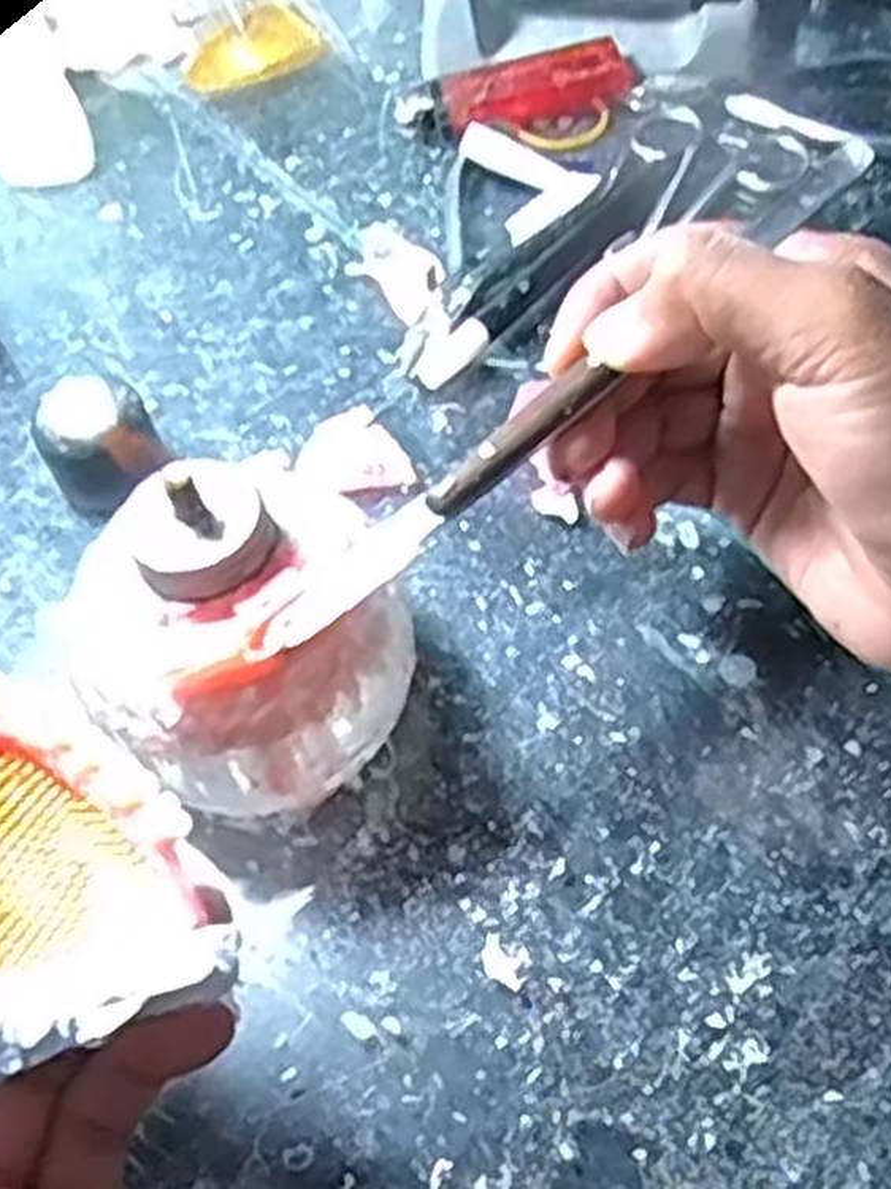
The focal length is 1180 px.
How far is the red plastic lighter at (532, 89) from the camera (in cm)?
42.1
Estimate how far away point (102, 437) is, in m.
0.310
